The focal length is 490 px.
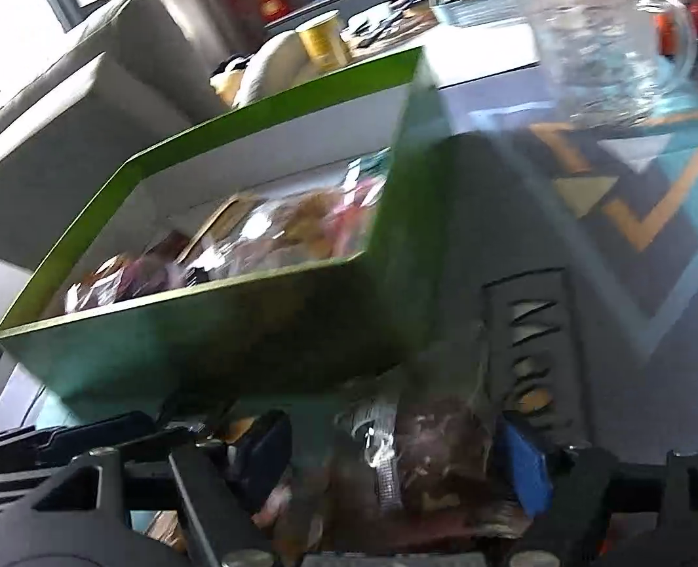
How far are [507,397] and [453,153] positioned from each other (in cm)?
17.7

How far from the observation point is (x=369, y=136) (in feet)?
1.087

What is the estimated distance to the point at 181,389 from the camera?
0.227m

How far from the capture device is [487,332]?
18.8cm

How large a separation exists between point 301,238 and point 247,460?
15.2 cm

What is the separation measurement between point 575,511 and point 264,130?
1.091ft

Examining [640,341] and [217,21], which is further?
[217,21]

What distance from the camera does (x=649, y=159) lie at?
0.719ft

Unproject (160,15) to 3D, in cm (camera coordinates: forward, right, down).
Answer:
(59.6, -28.1, -39.0)

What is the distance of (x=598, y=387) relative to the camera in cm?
15.0

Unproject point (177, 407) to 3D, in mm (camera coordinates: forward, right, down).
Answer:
(231, -87, 61)

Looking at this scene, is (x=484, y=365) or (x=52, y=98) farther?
(x=52, y=98)

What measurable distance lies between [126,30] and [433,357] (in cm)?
64.9

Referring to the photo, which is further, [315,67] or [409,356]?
[315,67]

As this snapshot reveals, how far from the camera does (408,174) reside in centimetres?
19.5

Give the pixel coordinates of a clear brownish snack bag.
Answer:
[440, 459]

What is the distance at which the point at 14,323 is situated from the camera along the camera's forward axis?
272 mm

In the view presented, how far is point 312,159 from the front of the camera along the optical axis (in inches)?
13.97
